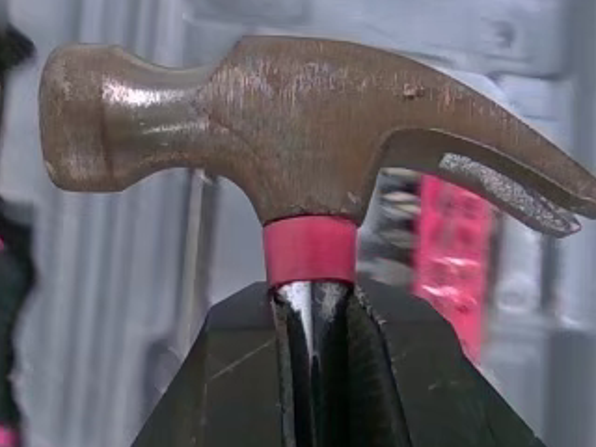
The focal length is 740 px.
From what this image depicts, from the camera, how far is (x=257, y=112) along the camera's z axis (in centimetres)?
9.4

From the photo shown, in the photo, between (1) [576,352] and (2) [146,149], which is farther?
(1) [576,352]

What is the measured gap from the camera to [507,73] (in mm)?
186

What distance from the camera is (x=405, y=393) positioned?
0.07 m

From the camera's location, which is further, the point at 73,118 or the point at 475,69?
the point at 475,69

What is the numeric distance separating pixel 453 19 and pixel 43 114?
0.396ft

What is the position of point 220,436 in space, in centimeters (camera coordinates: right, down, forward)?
(-0.7, 1.9, 6.4)

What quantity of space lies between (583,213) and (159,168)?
0.187ft

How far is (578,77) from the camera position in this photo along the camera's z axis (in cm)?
18.9

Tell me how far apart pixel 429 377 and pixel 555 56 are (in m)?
0.14

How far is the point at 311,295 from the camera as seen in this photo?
0.298 feet

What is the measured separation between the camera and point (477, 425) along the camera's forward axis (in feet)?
0.22

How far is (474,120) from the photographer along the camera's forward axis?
9.5cm

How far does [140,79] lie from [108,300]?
0.07 m

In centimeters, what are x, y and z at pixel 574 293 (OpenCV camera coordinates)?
(6.6, 1.7, 18.0)

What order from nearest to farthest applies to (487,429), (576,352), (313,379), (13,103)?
(487,429)
(313,379)
(13,103)
(576,352)

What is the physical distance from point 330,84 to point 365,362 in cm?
3.6

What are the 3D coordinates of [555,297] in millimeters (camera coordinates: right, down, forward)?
(61, 18, 180)

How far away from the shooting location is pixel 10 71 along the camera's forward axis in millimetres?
151

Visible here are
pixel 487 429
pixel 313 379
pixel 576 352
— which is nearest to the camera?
pixel 487 429

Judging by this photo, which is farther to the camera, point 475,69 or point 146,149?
point 475,69

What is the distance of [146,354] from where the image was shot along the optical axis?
0.494 ft
